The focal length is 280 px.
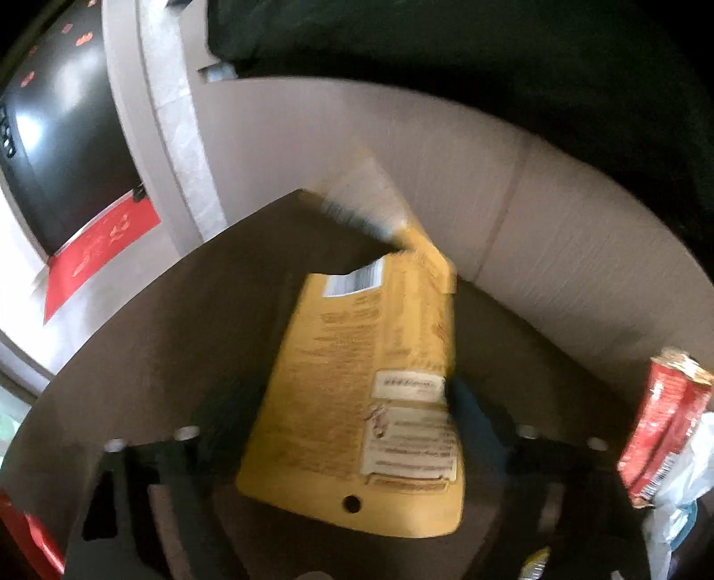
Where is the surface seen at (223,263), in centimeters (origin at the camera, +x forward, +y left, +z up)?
(16.5, 8.5, 2.6)

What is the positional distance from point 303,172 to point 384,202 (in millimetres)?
94

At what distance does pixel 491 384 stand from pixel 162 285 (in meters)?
0.206

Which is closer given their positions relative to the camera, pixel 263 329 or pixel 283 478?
pixel 283 478

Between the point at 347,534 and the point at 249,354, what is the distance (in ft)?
0.308

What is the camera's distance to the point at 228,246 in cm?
17.4

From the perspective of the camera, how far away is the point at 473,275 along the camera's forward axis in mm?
156

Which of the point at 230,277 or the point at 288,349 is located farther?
the point at 230,277

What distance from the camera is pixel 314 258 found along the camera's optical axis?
164 millimetres

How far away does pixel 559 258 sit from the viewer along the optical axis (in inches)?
4.17

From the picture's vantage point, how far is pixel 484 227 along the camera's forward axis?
131 millimetres

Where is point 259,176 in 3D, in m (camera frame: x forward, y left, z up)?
(0.289, 0.113, 0.150)

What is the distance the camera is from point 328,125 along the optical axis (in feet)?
0.544

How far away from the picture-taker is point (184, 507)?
1.66 inches

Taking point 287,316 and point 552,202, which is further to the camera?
point 287,316

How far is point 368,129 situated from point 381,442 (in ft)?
0.547

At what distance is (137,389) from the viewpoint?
0.111 metres
